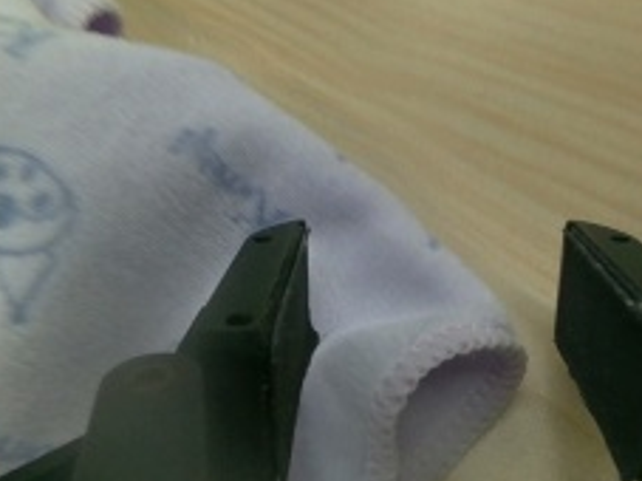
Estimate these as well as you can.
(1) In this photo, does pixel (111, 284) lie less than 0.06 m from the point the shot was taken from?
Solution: No.
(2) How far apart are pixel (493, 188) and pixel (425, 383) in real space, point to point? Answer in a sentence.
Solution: Pixel (493, 188) and pixel (425, 383) are 0.057 m apart.
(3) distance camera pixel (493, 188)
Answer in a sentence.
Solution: Pixel (493, 188) sits 0.135 m from the camera.
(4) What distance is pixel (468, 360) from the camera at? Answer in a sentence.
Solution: The distance from the camera to pixel (468, 360) is 0.094 m.
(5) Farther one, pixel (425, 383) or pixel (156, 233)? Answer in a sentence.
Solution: In terms of distance to the camera, between pixel (425, 383) and pixel (156, 233) the larger belongs to pixel (156, 233).
